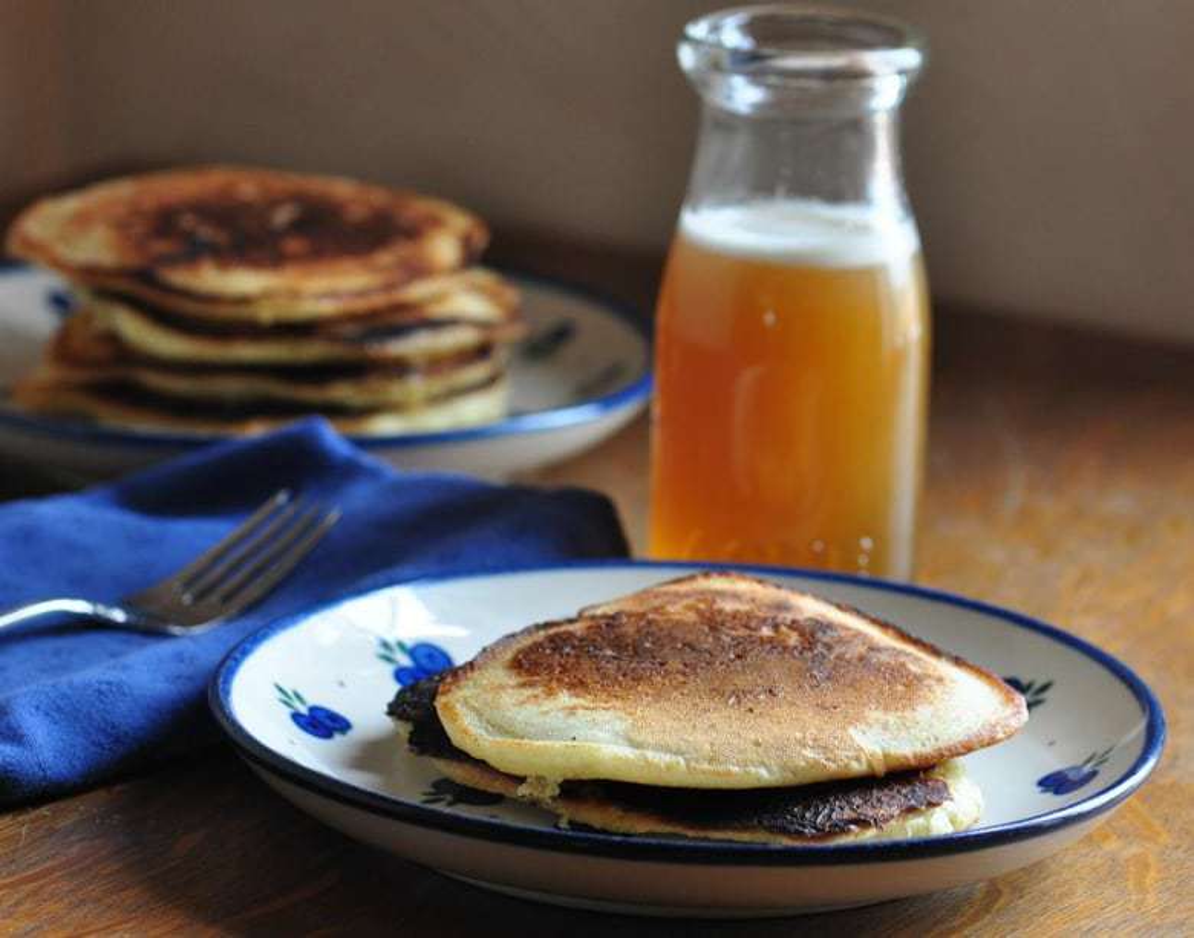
Could you estimate how far the foam on top of syrup is from the camera? About 80.2 cm.
Length of the straight line joining the blue rim of plate at (706,850) and the pancake at (715,810)? About 2.3 cm.
Which of the spot at pixel (463,527) and the stack of pancakes at (720,719) is at the front, depth-wise? The stack of pancakes at (720,719).
Depth of the blue rim of plate at (706,850) from the viewer? About 57.3 cm.
